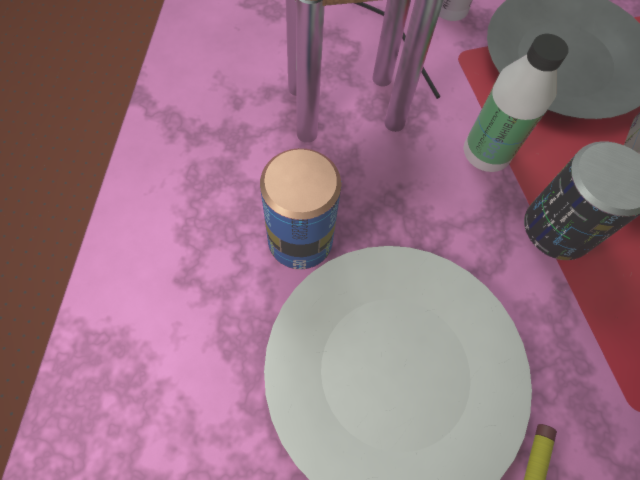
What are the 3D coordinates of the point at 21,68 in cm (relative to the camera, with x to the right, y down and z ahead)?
(-80.1, -46.0, 136.4)

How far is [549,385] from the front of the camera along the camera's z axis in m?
0.471

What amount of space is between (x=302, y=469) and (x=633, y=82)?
1.869 feet

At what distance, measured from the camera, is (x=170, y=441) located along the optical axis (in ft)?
1.442

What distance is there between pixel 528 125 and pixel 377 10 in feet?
0.900

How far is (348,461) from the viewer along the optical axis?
0.429 metres

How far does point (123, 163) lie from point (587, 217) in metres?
0.461

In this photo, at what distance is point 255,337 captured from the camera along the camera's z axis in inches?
18.84

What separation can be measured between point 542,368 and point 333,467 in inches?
8.50

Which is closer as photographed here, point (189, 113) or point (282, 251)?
point (282, 251)

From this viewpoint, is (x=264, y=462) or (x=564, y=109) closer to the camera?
(x=264, y=462)

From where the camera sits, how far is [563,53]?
0.426 meters

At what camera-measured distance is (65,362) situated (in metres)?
0.463

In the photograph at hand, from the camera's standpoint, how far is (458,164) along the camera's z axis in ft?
1.851

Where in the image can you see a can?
(300, 206)

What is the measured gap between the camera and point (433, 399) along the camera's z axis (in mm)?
458

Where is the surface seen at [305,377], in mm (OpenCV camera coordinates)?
(-13, 124, 457)

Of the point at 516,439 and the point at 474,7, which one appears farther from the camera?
the point at 474,7
